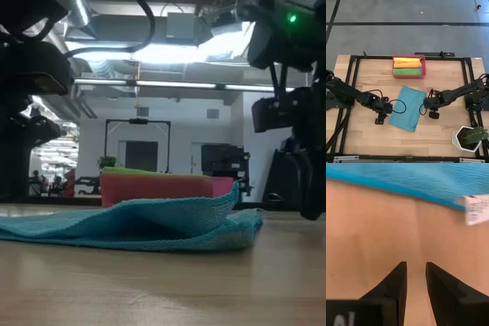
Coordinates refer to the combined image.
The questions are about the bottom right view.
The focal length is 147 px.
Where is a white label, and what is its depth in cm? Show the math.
Location: (479, 208)
Opposite edges: (476, 194), (478, 223)
Apparent size = sqrt((478 - 476)**2 + (223 - 194)**2) = 29 px
True size ~ 2.1 cm
Distance from the camera = focal length * true size / apparent size = 147 * 2.1 / 29 = 10.6 cm
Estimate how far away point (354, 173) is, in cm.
10.3
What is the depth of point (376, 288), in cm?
6.6
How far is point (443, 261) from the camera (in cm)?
12.0
